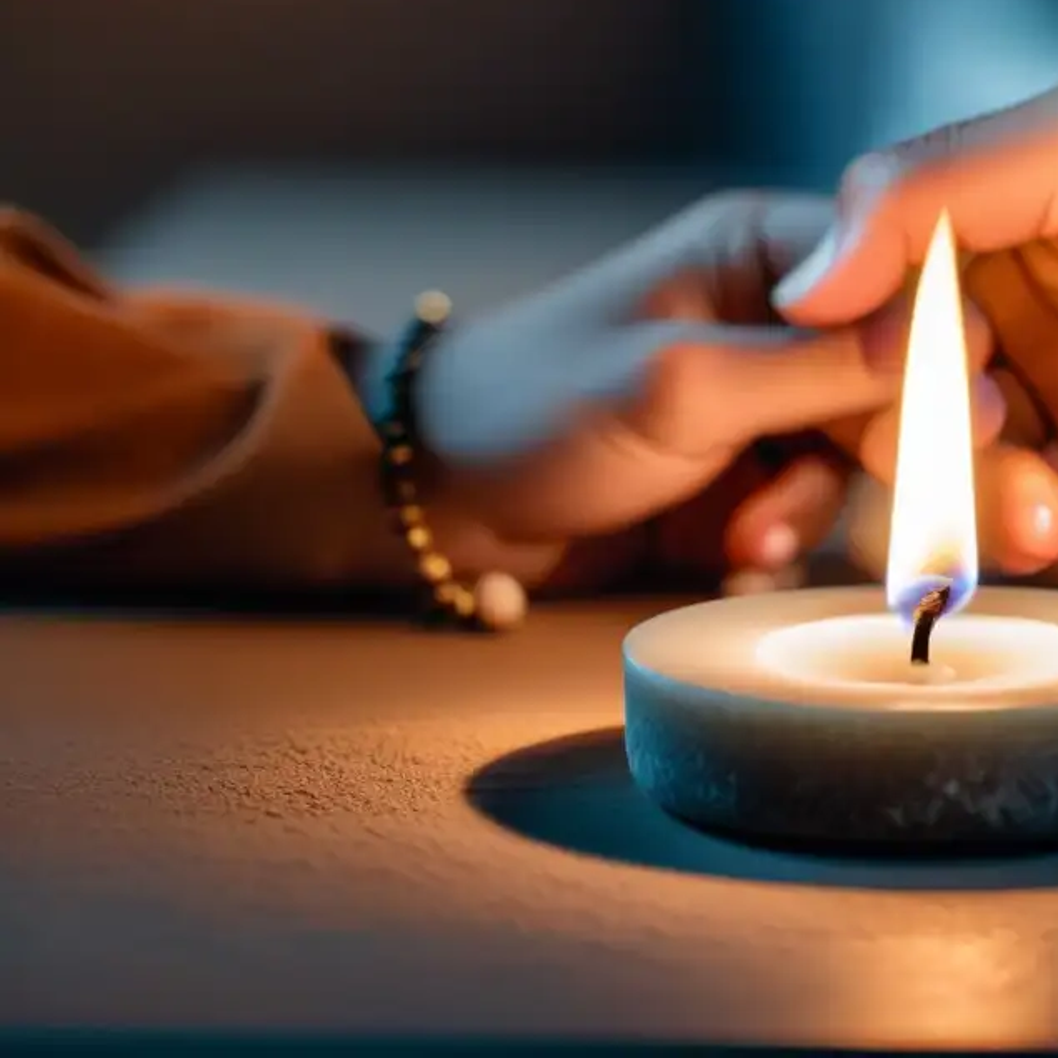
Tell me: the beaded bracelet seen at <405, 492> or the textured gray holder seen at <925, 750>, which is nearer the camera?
textured gray holder

